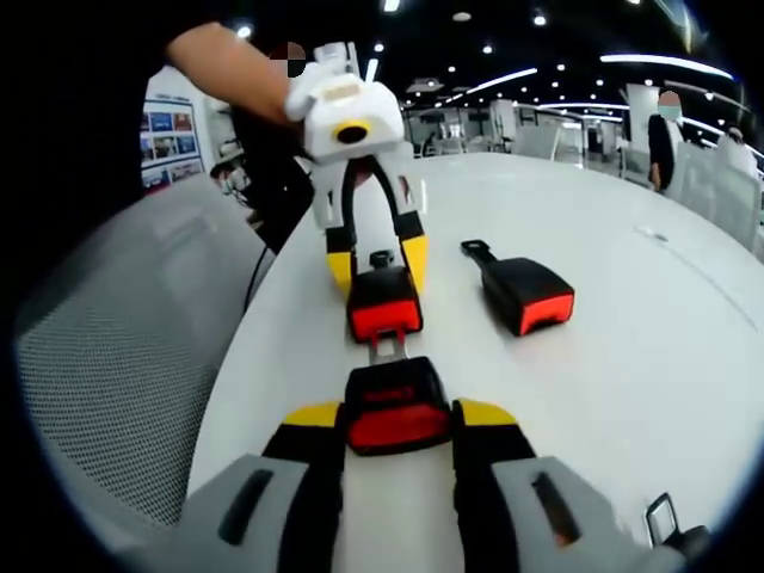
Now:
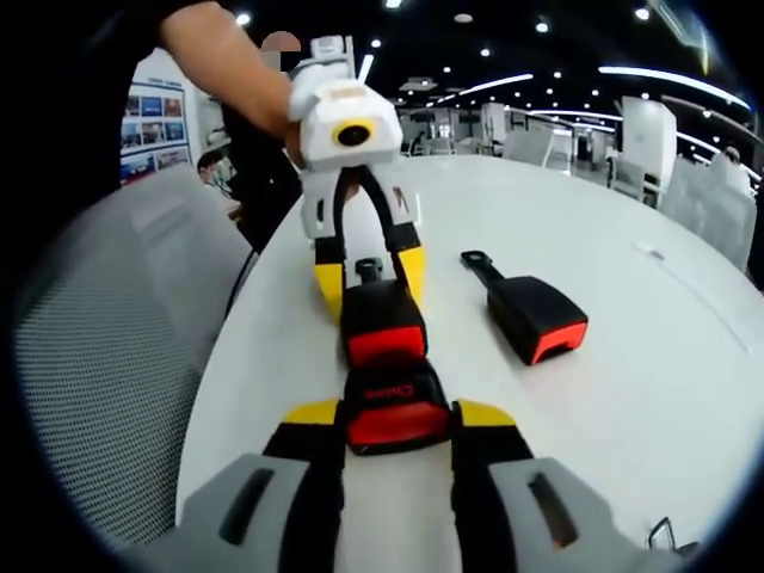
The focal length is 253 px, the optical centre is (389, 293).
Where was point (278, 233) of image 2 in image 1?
[293, 237]
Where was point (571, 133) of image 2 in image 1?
[580, 125]
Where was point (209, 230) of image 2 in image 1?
[228, 234]
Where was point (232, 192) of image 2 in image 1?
[247, 200]
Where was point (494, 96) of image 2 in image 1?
[501, 92]
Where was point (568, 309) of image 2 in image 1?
[555, 283]
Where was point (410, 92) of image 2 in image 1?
[417, 94]
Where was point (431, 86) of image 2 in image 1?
[438, 87]
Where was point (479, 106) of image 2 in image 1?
[487, 104]
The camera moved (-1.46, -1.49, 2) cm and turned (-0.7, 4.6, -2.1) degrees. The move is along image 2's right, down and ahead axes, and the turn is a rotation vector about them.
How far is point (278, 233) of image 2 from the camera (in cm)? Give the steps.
In image 1: (293, 237)
Lens distortion: too large to triangulate
Depth by eye ≈ 40.2 cm
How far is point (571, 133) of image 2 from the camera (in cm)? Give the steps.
In image 1: (580, 125)
Lens distortion: too large to triangulate
Depth by eye ≈ 380.1 cm
